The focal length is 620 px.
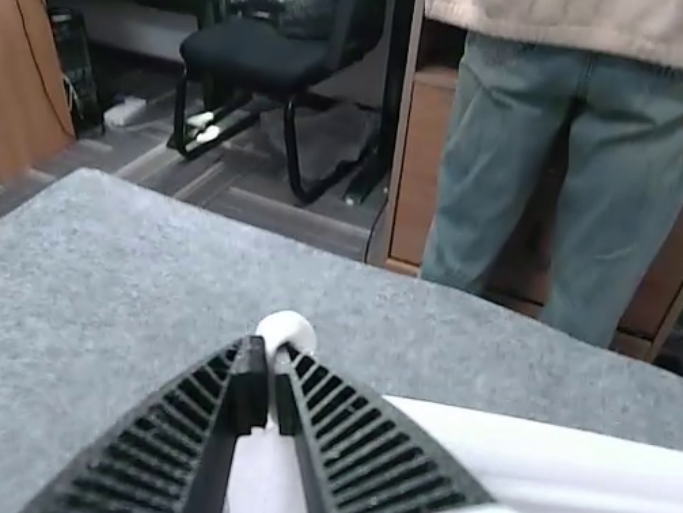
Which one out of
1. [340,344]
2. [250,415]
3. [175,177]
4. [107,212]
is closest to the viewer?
[250,415]

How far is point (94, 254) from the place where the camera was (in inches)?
17.10

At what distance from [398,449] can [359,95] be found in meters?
2.162

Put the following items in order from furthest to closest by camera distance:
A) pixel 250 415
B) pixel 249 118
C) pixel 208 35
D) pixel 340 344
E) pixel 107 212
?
pixel 249 118 → pixel 208 35 → pixel 107 212 → pixel 340 344 → pixel 250 415

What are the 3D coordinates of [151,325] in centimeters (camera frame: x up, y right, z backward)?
(-4.3, -12.0, -38.5)

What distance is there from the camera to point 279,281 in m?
0.427

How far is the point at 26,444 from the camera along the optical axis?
31.1 centimetres

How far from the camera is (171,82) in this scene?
2.325 meters

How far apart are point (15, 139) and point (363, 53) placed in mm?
1064

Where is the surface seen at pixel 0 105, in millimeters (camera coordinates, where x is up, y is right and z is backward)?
(437, -983, -1724)

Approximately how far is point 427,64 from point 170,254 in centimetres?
75.1

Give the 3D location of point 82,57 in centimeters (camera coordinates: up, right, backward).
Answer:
(66.0, -86.0, -199.6)

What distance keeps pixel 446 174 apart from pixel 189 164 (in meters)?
1.206

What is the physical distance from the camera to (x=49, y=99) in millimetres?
1873

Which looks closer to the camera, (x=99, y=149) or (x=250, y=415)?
(x=250, y=415)

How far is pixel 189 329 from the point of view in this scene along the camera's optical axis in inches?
15.12

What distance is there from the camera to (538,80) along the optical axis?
2.577ft

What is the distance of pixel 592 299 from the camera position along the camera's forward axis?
3.087 feet

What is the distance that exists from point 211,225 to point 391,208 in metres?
0.779

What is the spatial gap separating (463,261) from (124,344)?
2.348 ft

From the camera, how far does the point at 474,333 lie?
1.320ft

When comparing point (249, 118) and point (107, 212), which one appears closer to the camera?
point (107, 212)

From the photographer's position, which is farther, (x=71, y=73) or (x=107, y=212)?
(x=71, y=73)
